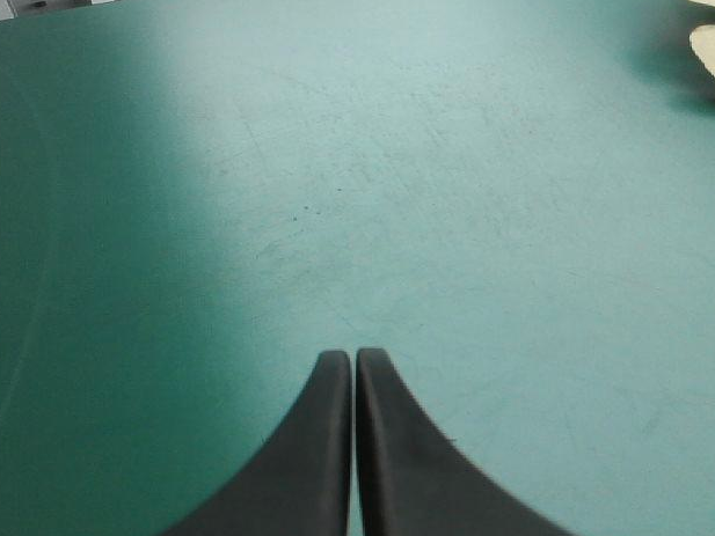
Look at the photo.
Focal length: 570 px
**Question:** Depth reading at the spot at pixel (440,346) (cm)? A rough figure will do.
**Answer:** 32 centimeters.

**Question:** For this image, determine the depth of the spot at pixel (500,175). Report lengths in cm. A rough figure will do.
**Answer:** 42 centimeters.

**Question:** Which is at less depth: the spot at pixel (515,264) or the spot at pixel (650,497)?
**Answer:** The spot at pixel (650,497).

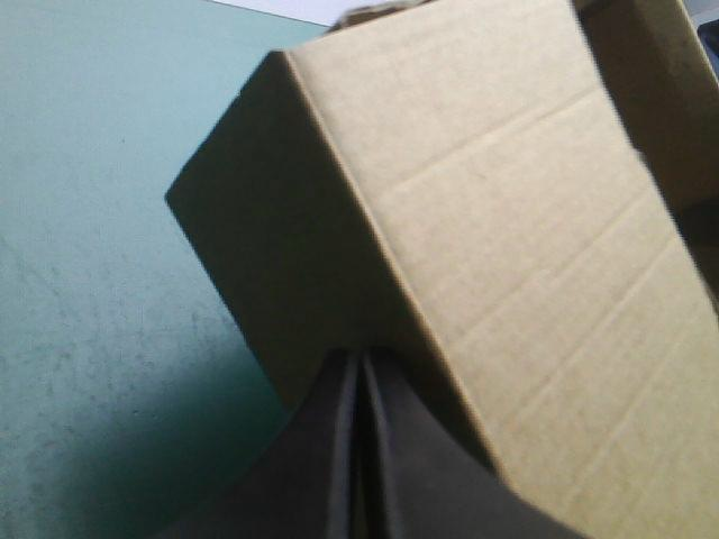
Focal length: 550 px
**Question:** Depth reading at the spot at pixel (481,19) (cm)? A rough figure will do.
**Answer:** 15 centimeters.

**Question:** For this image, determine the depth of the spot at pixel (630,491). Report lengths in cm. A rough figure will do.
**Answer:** 13 centimeters.

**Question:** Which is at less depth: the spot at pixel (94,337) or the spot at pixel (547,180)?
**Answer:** The spot at pixel (547,180).

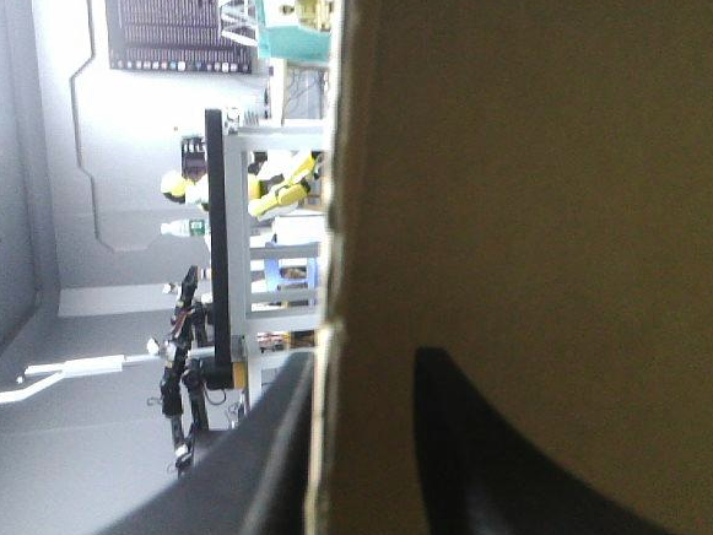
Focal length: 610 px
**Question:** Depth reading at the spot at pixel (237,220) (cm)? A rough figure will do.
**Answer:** 188 centimeters.

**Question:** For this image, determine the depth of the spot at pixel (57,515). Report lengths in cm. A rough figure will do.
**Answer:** 334 centimeters.

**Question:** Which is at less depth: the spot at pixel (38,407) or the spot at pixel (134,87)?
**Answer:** The spot at pixel (38,407).

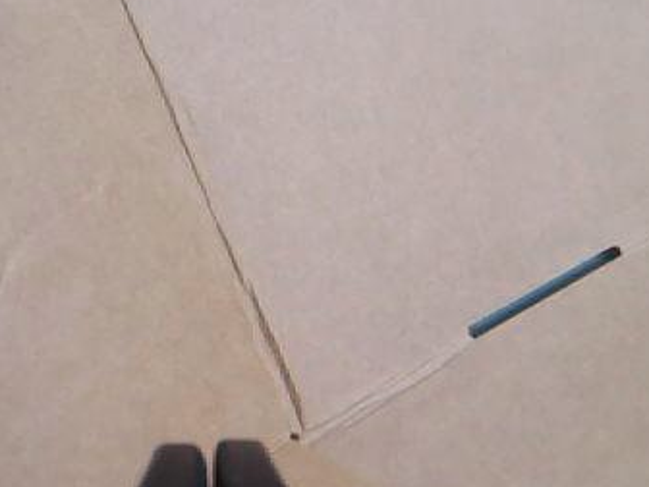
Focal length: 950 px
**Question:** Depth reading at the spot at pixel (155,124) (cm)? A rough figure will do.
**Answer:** 23 centimeters.

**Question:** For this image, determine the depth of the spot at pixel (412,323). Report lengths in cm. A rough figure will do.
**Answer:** 26 centimeters.

